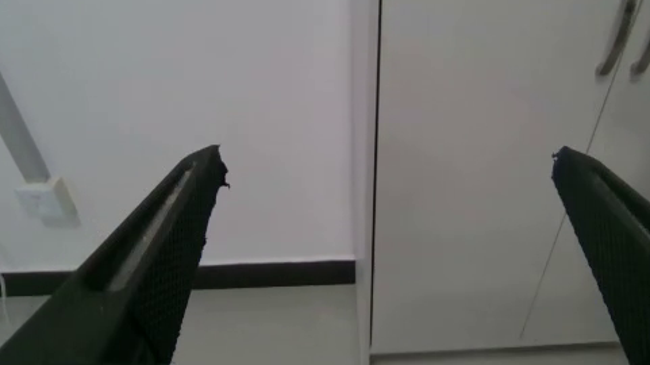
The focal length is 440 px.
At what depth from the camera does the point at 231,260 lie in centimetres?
76.1

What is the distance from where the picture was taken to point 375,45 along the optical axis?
1.080 ft

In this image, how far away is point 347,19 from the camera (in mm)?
538

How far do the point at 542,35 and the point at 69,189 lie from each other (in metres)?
0.66

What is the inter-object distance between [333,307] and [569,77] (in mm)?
542

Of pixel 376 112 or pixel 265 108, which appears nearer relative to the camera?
pixel 376 112

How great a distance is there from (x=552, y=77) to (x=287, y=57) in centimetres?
32.8

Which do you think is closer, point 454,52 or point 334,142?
point 454,52

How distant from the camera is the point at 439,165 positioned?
39.8cm

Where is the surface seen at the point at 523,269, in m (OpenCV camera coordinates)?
(0.228, 0.100, 0.490)

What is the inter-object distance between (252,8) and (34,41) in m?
0.27

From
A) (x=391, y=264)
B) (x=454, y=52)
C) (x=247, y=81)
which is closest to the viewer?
(x=454, y=52)

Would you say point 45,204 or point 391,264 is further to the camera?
point 45,204

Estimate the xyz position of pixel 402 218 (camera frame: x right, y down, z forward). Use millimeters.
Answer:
(77, 35, 434)

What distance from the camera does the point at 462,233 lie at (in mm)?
452

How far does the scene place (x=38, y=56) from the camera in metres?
0.57

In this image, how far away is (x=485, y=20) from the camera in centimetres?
32.2

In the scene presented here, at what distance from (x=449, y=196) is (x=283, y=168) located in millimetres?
303

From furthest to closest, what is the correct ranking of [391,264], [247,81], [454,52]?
[247,81] → [391,264] → [454,52]

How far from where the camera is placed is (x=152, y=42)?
55.8 cm

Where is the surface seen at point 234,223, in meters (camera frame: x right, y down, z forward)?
(-0.144, 0.066, 0.719)

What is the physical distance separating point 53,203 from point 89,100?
17.8 cm

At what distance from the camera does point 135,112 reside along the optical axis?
609 millimetres
